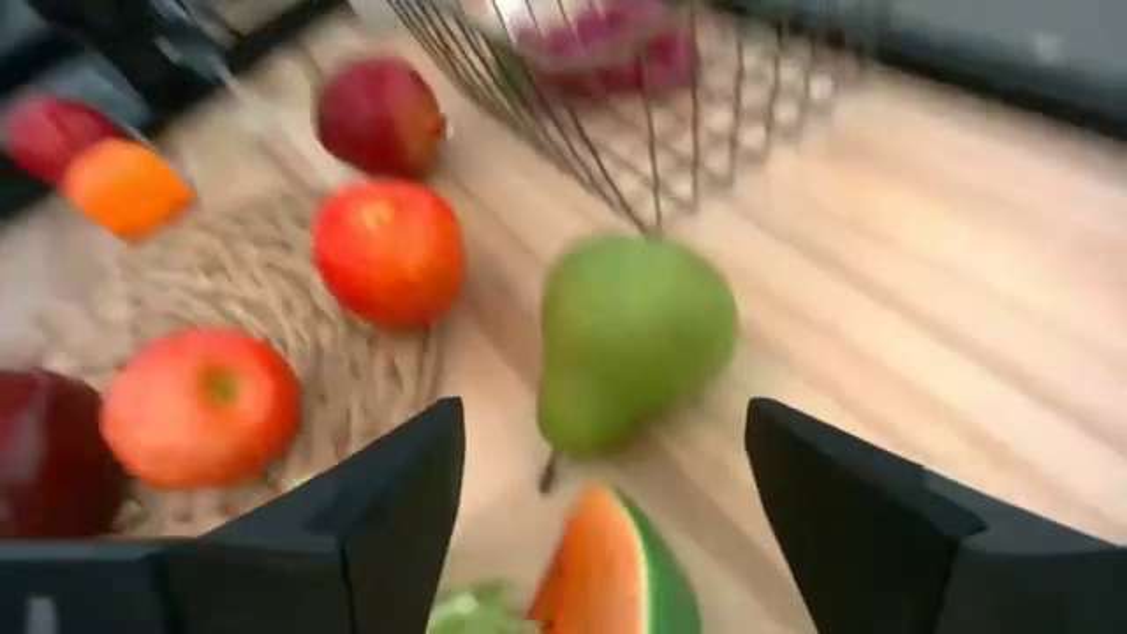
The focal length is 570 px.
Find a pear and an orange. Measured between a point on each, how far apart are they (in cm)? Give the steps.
Pear: at (640, 319), depth ≈ 20.2 cm
Orange: at (127, 191), depth ≈ 44.1 cm
Offset across the image ≈ 38.0 cm
Depth offset = 44.1 - 20.2 = 23.9 cm
Distance = sqrt(offset across the image^2 + depth offset^2) = sqrt(38.0^2 + 23.9^2) = 44.9 cm
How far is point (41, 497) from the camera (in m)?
0.251
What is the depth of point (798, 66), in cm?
36.0
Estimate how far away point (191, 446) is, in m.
0.230
